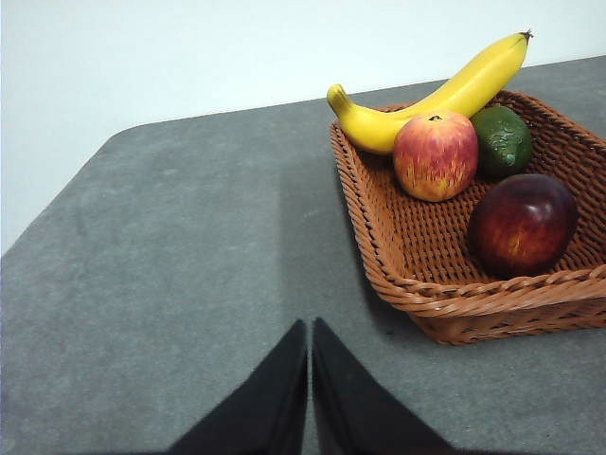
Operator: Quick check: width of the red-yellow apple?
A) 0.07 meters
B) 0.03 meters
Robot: A
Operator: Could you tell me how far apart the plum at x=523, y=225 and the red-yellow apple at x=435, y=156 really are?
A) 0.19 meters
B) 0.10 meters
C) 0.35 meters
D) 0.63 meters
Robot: B
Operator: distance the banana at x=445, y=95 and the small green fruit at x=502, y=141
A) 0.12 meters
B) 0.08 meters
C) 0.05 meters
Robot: B
